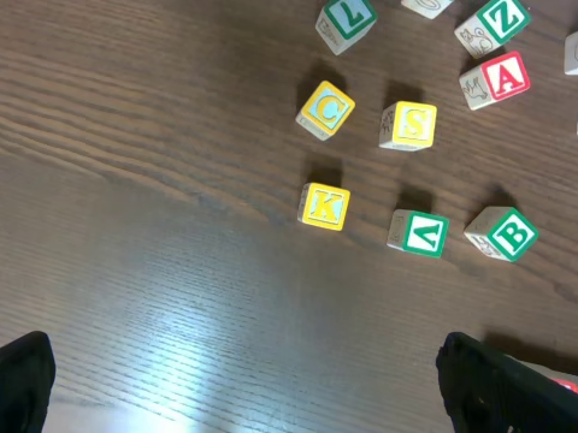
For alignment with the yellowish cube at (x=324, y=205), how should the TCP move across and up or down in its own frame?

6.0 cm to the right / 4.6 cm down

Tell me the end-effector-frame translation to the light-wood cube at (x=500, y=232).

19.1 cm to the right / 6.4 cm down / 18.2 cm forward

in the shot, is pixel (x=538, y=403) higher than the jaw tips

no

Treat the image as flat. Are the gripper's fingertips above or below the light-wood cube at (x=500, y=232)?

below

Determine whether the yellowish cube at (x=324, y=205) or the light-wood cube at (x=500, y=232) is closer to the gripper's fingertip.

the yellowish cube

